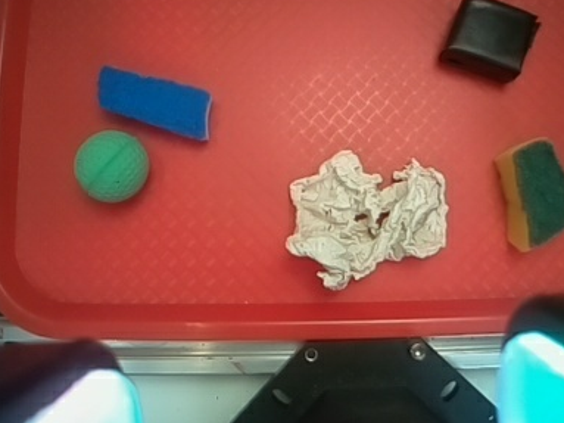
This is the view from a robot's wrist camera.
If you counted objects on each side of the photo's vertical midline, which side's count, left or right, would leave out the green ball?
Right
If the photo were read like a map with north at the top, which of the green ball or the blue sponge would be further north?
The blue sponge
